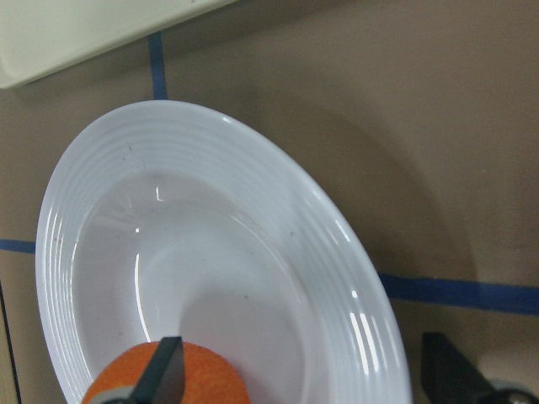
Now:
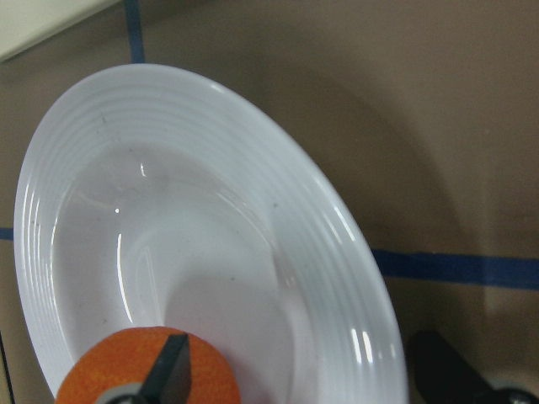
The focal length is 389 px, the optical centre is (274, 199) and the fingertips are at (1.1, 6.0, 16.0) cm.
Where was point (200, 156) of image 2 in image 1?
[219, 184]
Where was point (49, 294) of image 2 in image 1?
[68, 307]
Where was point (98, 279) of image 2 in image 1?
[116, 294]
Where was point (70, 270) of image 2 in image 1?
[89, 285]
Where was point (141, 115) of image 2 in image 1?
[166, 146]
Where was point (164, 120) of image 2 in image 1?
[187, 152]
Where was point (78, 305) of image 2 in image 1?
[96, 318]
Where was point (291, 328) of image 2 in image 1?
[302, 343]
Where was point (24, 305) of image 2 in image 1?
[43, 318]
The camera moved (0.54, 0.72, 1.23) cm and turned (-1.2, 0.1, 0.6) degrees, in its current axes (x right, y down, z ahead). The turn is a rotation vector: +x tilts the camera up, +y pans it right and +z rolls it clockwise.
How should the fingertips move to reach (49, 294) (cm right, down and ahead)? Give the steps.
Match in image 1: (68, 307)
Lens distortion: small
Without the rotation = (68, 307) rotated by (1.2, -0.1, -0.6) degrees = (69, 301)
Disparity in x = 69 - 49 = 20 px
Pixels from centre = 69 - 274 = -205 px
Depth = (focal length * move right - pixels from centre * move ahead) / disparity = (389 * 0.54 - (-205) * 1.23) / 20 = (210.06 - (-252.15)) / 20 = 462.21 / 20 = 23.1 cm
Right of the camera = (x - centre x) * depth / focal length = (49 - 274) * 23.1 / 389 = -13.4 cm
Down from the camera = (y - centre y) * depth / focal length = (294 - 199) * 23.1 / 389 = 5.6 cm
Offset = (right, down, depth) - fingertips = (-13.4, 5.6, 23.1) - (1.1, 6.0, 16.0) = (-14.5, -0.4, 7.1) cm
If I closed now, would that point be between the fingertips? no
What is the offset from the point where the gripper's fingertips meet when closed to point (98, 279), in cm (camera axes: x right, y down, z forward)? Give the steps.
Match in image 1: (116, 294)
Lens distortion: small
Without the rotation = (116, 294) rotated by (1.2, -0.1, -0.6) degrees = (117, 287)
Disparity in x = 117 - 98 = 19 px
Pixels from centre = 117 - 274 = -157 px
Depth = (focal length * move right - pixels from centre * move ahead) / disparity = (389 * 0.54 - (-157) * 1.23) / 19 = (210.06 - (-193.11)) / 19 = 403.17 / 19 = 21.2 cm
Right of the camera = (x - centre x) * depth / focal length = (98 - 274) * 21.2 / 389 = -9.6 cm
Down from the camera = (y - centre y) * depth / focal length = (279 - 199) * 21.2 / 389 = 4.4 cm
Offset = (right, down, depth) - fingertips = (-9.6, 4.4, 21.2) - (1.1, 6.0, 16.0) = (-10.7, -1.6, 5.2) cm
If I closed now, would that point be between the fingertips? no
